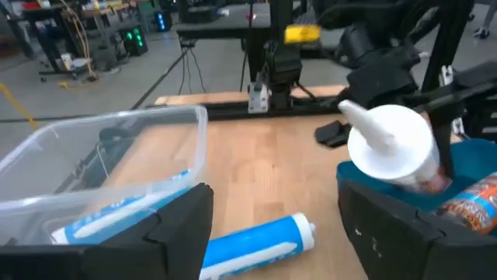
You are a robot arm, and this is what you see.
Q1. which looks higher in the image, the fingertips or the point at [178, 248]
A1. The fingertips

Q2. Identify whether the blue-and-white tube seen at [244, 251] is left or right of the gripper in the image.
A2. Left

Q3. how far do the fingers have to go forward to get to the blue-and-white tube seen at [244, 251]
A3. 14.0 cm

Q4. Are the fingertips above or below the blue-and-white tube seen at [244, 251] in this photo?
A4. Above

